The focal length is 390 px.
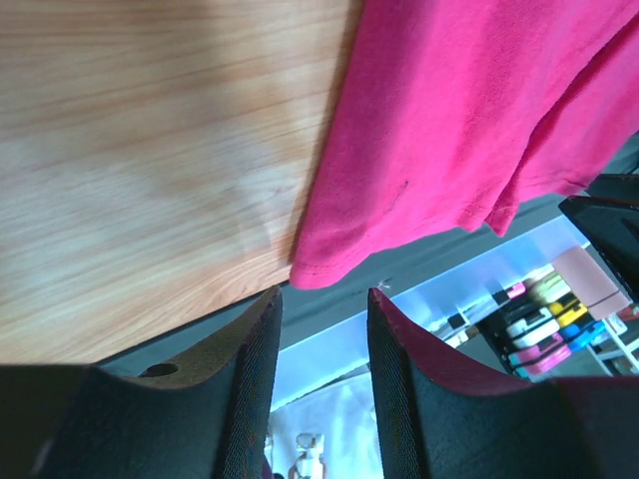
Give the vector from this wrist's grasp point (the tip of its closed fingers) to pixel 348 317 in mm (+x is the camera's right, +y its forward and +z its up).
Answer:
(19, 166, -40)

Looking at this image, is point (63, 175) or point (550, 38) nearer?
point (63, 175)

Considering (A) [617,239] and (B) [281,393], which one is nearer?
(A) [617,239]

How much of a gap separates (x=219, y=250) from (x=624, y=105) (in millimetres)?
206

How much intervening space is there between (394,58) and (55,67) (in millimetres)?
68

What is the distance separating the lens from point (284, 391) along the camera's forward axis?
52.6 centimetres

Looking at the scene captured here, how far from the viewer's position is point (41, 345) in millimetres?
140

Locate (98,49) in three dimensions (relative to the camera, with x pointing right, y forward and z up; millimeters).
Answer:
(-39, 66, 33)

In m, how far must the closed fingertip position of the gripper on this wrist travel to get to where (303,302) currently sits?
0.088

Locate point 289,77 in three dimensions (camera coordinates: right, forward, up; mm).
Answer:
(-9, 90, 38)

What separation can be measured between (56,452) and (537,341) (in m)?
4.314

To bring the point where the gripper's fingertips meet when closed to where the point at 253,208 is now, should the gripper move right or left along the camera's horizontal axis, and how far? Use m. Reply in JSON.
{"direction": "left", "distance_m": 0.023}

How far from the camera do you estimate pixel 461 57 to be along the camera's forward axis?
105mm

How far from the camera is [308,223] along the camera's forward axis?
0.145 meters

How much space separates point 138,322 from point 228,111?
0.111m

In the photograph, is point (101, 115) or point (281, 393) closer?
point (101, 115)

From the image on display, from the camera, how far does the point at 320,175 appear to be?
12.5 centimetres

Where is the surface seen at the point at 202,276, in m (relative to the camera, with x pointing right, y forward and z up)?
(-0.049, 0.154, -0.014)

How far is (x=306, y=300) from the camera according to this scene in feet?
0.764

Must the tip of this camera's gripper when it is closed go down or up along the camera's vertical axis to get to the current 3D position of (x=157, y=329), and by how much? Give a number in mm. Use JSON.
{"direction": "down", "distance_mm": 19}

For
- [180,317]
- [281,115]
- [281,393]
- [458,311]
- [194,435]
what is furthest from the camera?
[458,311]

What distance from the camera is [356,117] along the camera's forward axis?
0.344 feet

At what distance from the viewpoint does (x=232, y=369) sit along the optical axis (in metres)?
0.073

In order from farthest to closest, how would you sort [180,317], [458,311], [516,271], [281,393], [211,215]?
[458,311], [516,271], [281,393], [180,317], [211,215]

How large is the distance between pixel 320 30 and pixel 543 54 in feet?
0.231

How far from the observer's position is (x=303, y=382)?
0.540m

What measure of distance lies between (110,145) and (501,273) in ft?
1.817
